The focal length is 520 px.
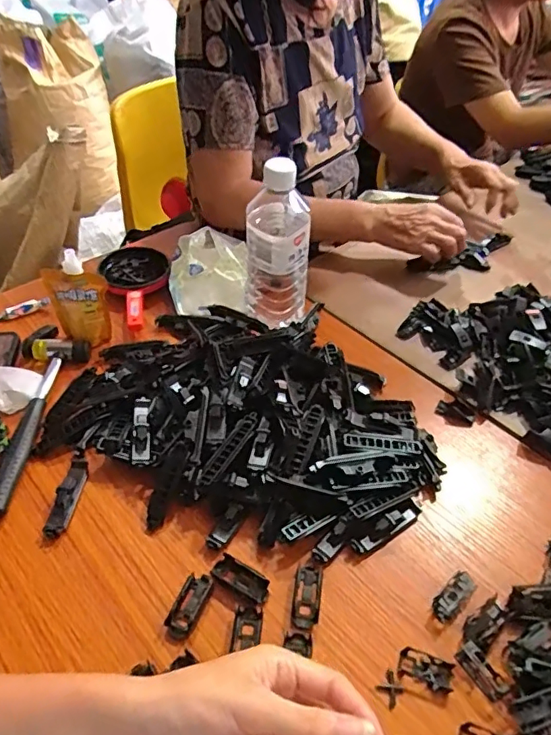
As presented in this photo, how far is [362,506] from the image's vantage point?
0.463 meters

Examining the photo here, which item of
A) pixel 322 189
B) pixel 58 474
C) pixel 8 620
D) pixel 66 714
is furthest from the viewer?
pixel 322 189

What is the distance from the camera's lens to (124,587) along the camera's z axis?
42.5 cm

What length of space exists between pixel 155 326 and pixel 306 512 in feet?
1.032

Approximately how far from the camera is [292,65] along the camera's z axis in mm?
745

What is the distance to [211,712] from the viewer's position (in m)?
0.251

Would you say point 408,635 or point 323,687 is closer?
point 323,687

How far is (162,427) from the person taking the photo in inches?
20.18

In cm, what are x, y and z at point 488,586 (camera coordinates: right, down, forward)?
(17.7, 18.3, 43.8)

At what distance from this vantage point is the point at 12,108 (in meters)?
1.870

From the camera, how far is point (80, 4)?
7.553ft

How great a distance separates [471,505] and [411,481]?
65 mm

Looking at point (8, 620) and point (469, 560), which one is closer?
point (8, 620)

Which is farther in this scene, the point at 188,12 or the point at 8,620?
the point at 188,12

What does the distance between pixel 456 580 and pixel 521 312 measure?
0.362m

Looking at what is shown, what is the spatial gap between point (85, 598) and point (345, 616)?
8.19 inches

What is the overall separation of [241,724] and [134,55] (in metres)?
2.218

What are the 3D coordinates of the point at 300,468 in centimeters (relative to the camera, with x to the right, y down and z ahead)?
(2.3, 9.2, 48.2)

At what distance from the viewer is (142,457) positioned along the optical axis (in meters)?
0.494

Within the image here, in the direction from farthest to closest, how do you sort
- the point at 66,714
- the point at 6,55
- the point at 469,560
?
the point at 6,55 > the point at 469,560 > the point at 66,714

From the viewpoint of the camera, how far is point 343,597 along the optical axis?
0.428 m

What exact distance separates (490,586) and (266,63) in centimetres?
68.6

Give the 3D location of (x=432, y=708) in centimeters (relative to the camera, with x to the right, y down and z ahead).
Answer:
(11.2, 24.3, 37.4)
